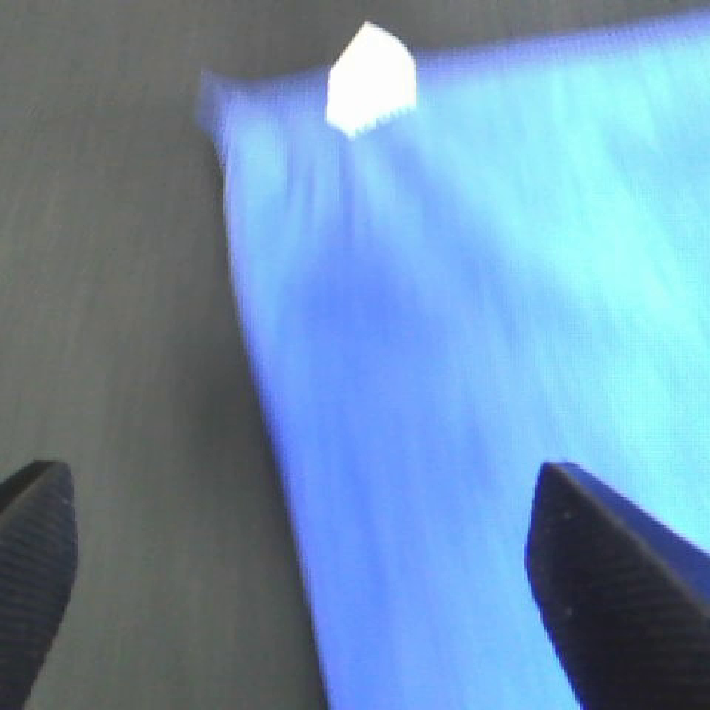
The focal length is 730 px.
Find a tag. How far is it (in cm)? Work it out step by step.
Position in the image: (367, 77)
Edge pixels: (341, 130), (403, 44)
Apparent span = sqrt((403 - 341)^2 + (130 - 44)^2) = 106 px
True span: about 4.1 cm
Depth = focal length * true span / apparent span = 730 * 4.1 / 106 = 28.2 cm
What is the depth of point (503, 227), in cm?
26.7
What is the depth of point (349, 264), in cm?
26.6
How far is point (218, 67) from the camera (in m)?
0.28
